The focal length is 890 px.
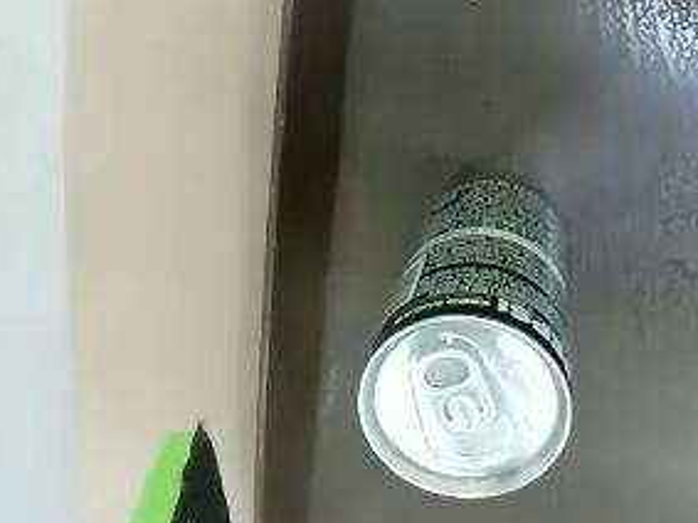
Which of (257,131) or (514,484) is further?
(257,131)

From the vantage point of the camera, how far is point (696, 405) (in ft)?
1.090

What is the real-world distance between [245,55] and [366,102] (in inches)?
1.83

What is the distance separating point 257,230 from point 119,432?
0.126 m

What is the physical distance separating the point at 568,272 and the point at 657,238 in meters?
0.035

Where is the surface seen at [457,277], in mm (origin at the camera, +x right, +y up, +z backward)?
(27, -4, -225)

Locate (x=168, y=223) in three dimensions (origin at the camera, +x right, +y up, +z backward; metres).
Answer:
(-0.070, 0.014, -0.343)

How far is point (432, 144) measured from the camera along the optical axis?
1.013ft

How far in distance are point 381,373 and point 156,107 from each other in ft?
0.524

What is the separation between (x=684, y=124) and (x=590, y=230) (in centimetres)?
5.1

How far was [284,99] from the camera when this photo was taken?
0.288 metres

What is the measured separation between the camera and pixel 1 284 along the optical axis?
1.117 meters

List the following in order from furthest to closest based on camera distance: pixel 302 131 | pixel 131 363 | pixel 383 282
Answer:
pixel 131 363 → pixel 383 282 → pixel 302 131

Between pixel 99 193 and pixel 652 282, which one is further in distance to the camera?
pixel 99 193

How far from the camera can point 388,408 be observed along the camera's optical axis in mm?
217

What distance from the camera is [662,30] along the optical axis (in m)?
0.278

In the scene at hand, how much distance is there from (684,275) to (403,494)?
151 mm

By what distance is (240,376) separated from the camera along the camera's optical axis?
0.366 m

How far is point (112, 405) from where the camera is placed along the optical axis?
1.267ft

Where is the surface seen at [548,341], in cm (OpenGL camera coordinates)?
(4.7, -1.9, -20.7)

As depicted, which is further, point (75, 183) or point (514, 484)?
point (75, 183)

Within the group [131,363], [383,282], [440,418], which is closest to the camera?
[440,418]

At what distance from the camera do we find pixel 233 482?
15.29 inches
